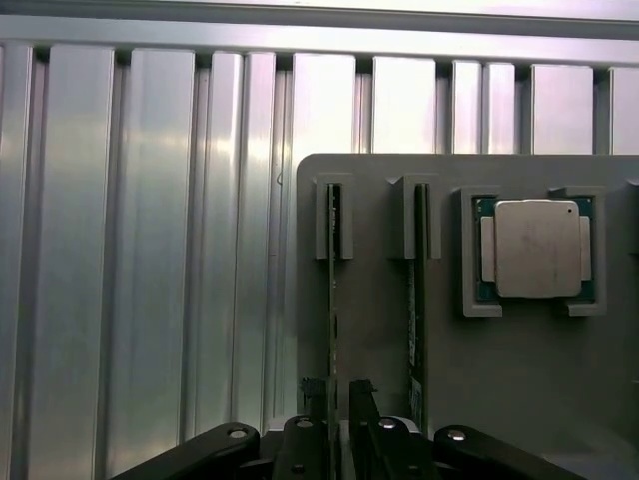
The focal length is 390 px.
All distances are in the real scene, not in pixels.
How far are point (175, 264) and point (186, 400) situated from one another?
0.065 meters

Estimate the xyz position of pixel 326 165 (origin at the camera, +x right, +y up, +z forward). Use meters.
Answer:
(0.004, 0.037, 0.185)

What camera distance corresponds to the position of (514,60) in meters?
0.195

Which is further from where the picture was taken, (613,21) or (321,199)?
(613,21)

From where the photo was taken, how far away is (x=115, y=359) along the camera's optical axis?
7.33 inches

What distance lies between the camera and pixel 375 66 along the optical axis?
19.4 centimetres

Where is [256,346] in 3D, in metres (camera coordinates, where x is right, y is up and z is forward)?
(-0.030, -0.049, 0.188)

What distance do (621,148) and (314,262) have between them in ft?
0.534

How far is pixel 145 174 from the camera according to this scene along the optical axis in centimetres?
18.9

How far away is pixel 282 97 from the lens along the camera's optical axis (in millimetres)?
197

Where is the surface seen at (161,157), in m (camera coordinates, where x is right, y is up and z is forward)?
(-0.076, 0.042, 0.190)

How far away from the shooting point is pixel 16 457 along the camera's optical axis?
0.184 m

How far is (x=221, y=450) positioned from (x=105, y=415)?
0.127 metres

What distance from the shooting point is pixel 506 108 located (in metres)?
0.194

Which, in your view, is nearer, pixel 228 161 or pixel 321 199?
pixel 321 199

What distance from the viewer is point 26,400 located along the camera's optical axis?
0.607 ft

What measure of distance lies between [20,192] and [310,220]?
0.462 feet

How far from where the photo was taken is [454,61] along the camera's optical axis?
195 millimetres

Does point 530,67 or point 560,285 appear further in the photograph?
point 530,67

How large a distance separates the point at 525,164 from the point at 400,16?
0.096 m

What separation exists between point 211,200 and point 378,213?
0.081m
